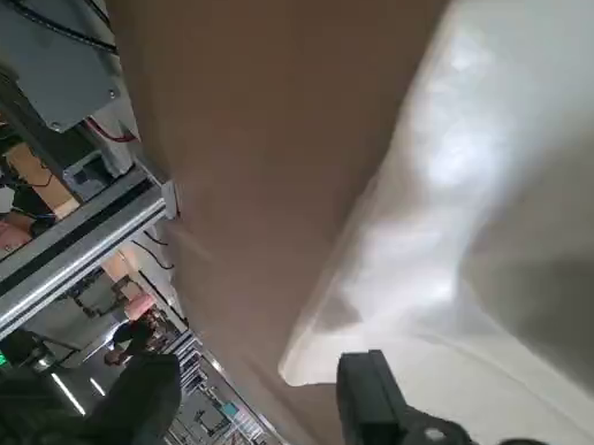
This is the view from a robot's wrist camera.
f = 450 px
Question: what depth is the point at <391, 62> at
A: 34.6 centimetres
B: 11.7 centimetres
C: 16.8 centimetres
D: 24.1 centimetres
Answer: B

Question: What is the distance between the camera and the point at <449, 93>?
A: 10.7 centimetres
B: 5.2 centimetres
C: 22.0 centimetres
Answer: A

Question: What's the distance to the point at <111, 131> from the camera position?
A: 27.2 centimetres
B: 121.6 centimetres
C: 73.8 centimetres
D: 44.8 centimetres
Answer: D

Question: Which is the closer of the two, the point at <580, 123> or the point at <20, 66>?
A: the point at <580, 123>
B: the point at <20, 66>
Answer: A

